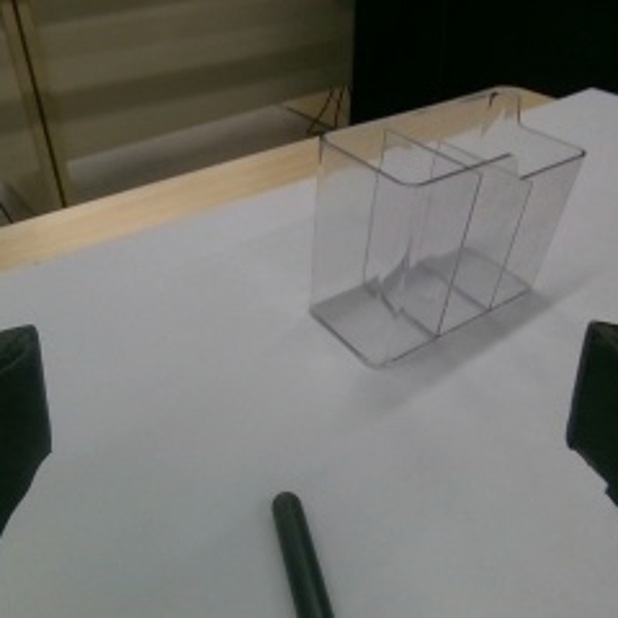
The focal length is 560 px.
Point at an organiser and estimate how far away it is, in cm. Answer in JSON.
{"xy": [444, 181], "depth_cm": 22.3}
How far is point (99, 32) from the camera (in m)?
1.335
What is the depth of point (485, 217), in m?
0.253
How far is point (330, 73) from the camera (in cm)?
179.8
